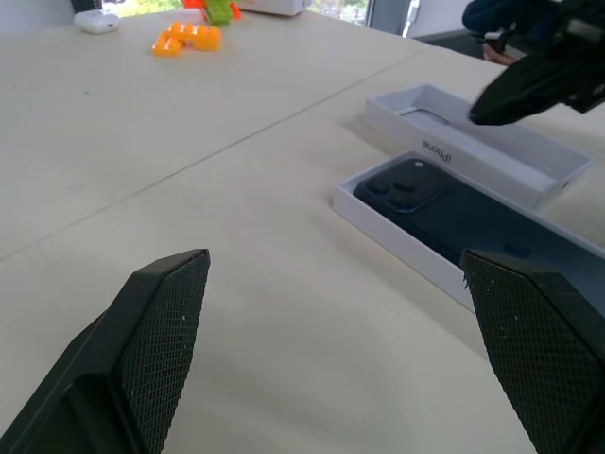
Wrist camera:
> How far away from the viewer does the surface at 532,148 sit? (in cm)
The camera is 32.5 centimeters from the surface at 532,148.
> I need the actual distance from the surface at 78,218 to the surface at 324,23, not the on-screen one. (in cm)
Roughly 56.2 centimeters.
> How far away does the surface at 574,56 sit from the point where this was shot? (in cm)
The surface at 574,56 sits about 19.8 centimeters away.
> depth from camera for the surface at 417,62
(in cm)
About 51.9 centimeters.
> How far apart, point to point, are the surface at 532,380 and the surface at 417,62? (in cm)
Estimated: 53.3 centimeters.
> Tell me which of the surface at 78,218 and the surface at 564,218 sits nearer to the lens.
The surface at 78,218.
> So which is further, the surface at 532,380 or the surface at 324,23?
That would be the surface at 324,23.
